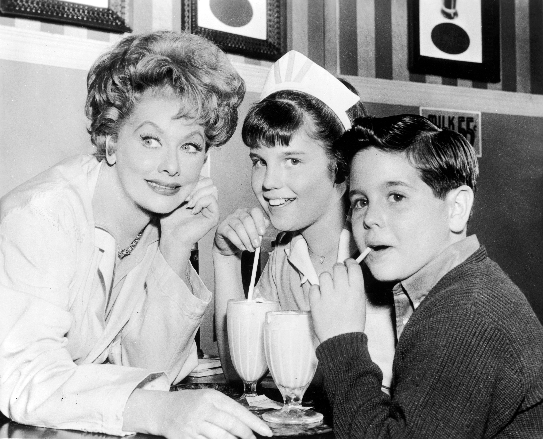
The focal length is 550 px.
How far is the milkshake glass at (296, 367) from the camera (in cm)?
105.0
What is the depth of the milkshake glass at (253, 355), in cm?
114.7
